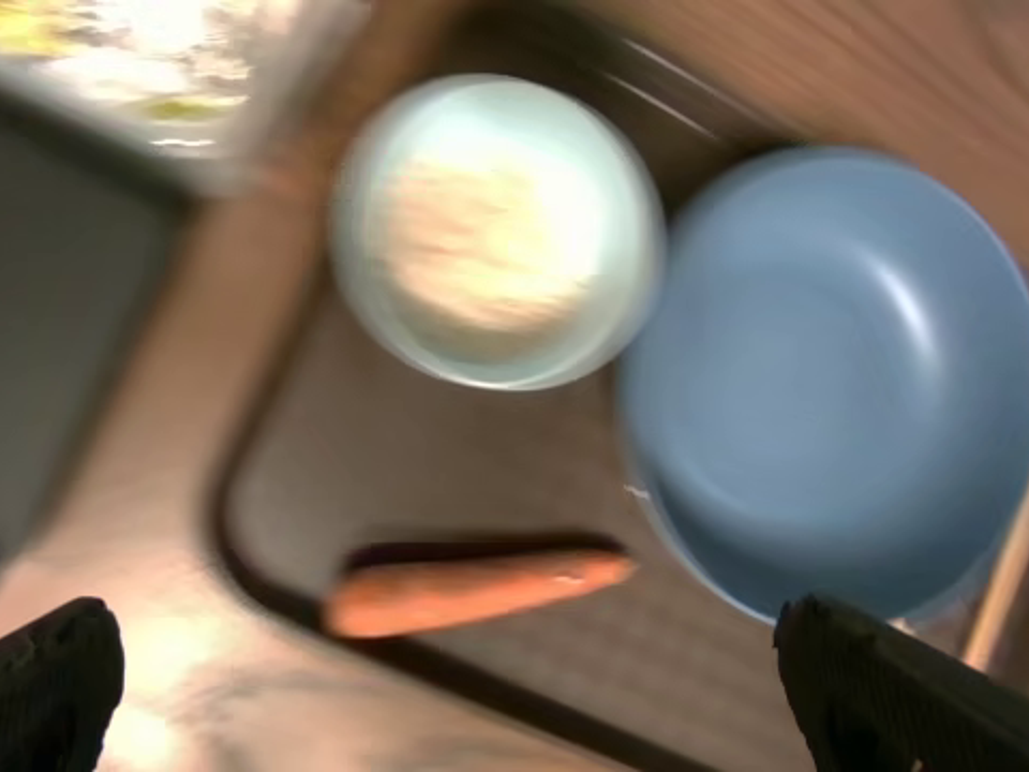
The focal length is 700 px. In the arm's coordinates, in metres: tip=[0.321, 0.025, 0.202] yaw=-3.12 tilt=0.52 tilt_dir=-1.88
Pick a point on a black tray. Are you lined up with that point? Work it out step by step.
Black tray: pixel (393, 457)
Where the gripper would land: (352, 481)
Gap right in the image ~ 0.017 m
Gap up in the image ~ 0.011 m
Image right, in the arm's axes = (cos(yaw), sin(yaw)) = (cos(-3.12), sin(-3.12)) = (-1.000, -0.022)
Image up, in the arm's axes = (-sin(yaw), cos(yaw)) = (0.022, -1.000)
Move = gap right * image right + gap up * image up = 0.017 * (-1.000, -0.022) + 0.011 * (0.022, -1.000) = (-0.017, -0.011) m
New position = tip + move = (0.321, 0.025) + (-0.017, -0.011) = (0.304, 0.014) m
Distance to move = sqrt((-0.017)**2 + (-0.011)**2) = 0.02025 m
Lined up (within 0.02 m)? 0.02025 >= 0.02, so no
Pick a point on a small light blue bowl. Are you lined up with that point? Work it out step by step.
Small light blue bowl: pixel (474, 116)
Where the gripper would land: (352, 481)
Gap right in the image ~ 0.045 m
Gap up in the image ~ 0.150 m
Image right, in the arm's axes = (cos(yaw), sin(yaw)) = (cos(-3.12), sin(-3.12)) = (-1.000, -0.022)
Image up, in the arm's axes = (-sin(yaw), cos(yaw)) = (0.022, -1.000)
Move = gap right * image right + gap up * image up = 0.045 * (-1.000, -0.022) + 0.150 * (0.022, -1.000) = (-0.042, -0.151) m
New position = tip + move = (0.321, 0.025) + (-0.042, -0.151) = (0.279, -0.126) m
Distance to move = sqrt((-0.042)**2 + (-0.151)**2) = 0.157 m
Lined up (within 0.02 m)? 0.157 >= 0.02, so no
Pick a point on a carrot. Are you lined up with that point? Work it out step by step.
Carrot: pixel (404, 599)
Where the gripper would land: (352, 481)
Gap right in the image ~ 0.019 m
Gap up in the image ~ -0.043 m
Image right, in the arm's axes = (cos(yaw), sin(yaw)) = (cos(-3.12), sin(-3.12)) = (-1.000, -0.022)
Image up, in the arm's axes = (-sin(yaw), cos(yaw)) = (0.022, -1.000)
Move = gap right * image right + gap up * image up = 0.019 * (-1.000, -0.022) + (-0.043) * (0.022, -1.000) = (-0.020, 0.043) m
New position = tip + move = (0.321, 0.025) + (-0.020, 0.043) = (0.301, 0.068) m
Distance to move = sqrt((-0.020)**2 + 0.043**2) = 0.047 m
Lined up (within 0.02 m)? 0.047 >= 0.02, so no
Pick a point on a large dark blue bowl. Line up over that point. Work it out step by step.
Large dark blue bowl: pixel (837, 365)
Where the gripper would land: (352, 481)
Gap right in the image ~ 0.232 m
Gap up in the image ~ 0.054 m
Image right, in the arm's axes = (cos(yaw), sin(yaw)) = (cos(-3.12), sin(-3.12)) = (-1.000, -0.022)
Image up, in the arm's axes = (-sin(yaw), cos(yaw)) = (0.022, -1.000)
Move = gap right * image right + gap up * image up = 0.232 * (-1.000, -0.022) + 0.054 * (0.022, -1.000) = (-0.231, -0.059) m
New position = tip + move = (0.321, 0.025) + (-0.231, -0.059) = (0.090, -0.034) m
Distance to move = sqrt((-0.231)**2 + (-0.059)**2) = 0.238 m
Lined up already (within 0.02 m)? 0.238 >= 0.02, so no
